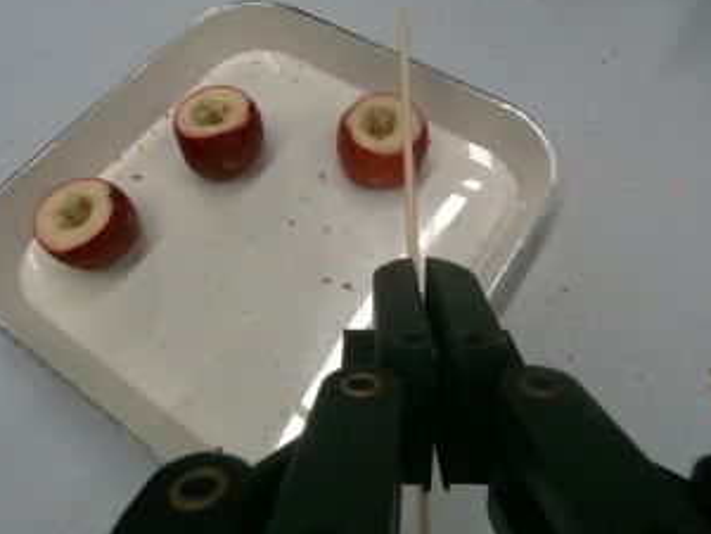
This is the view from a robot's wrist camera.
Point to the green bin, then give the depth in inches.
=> not found
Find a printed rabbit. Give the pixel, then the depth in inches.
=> no printed rabbit in view
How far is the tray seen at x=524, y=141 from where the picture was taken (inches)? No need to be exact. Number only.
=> 7
